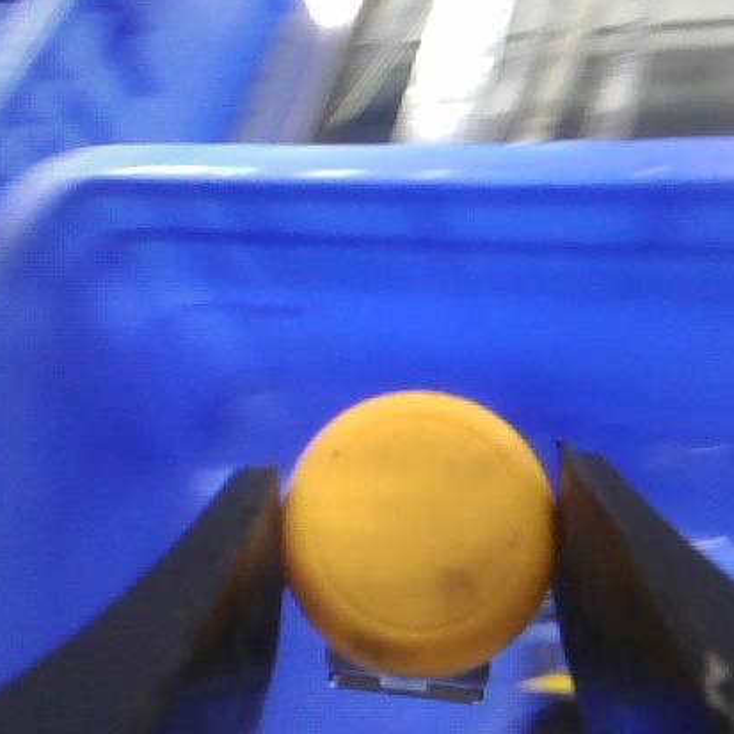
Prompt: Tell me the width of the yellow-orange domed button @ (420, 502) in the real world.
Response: Approx. 3.3cm

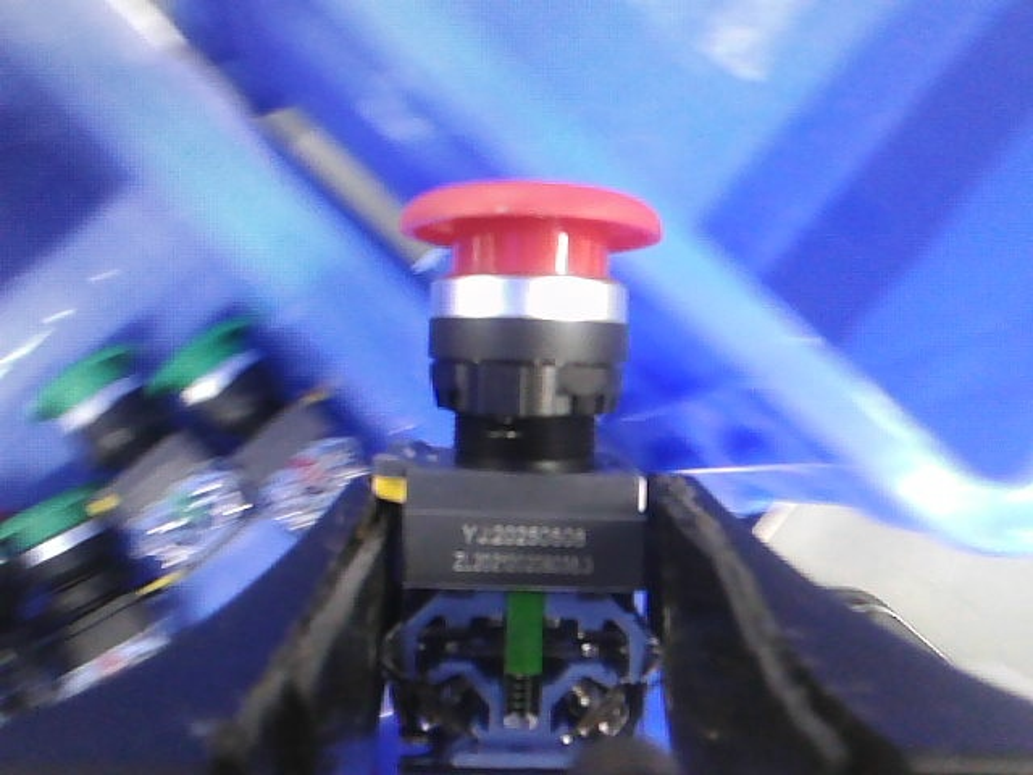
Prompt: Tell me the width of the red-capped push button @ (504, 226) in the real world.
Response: Approx. 1.1cm

